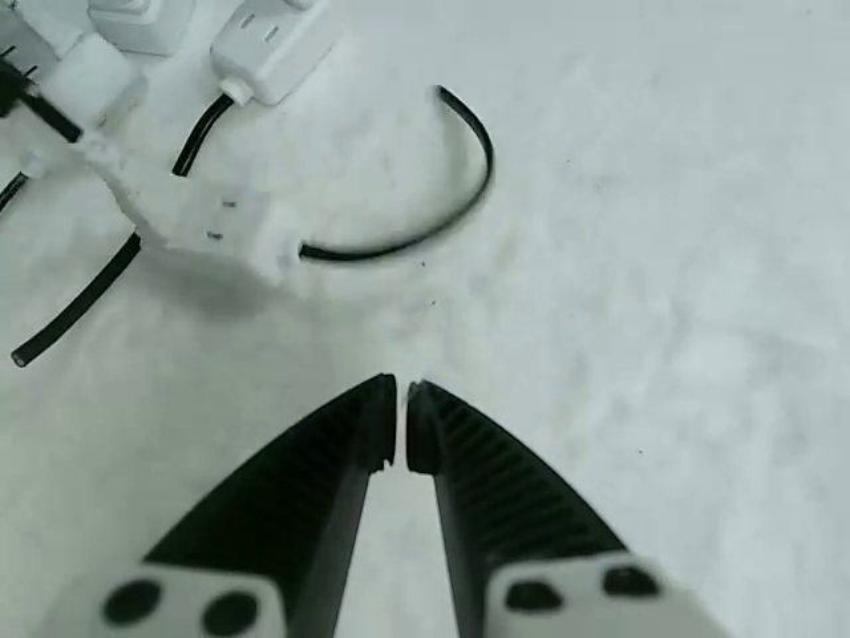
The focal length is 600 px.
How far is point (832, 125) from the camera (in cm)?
21.3
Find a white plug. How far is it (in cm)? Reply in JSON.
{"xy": [272, 40], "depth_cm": 23.4}
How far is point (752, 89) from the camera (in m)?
0.220
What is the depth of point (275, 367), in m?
0.207
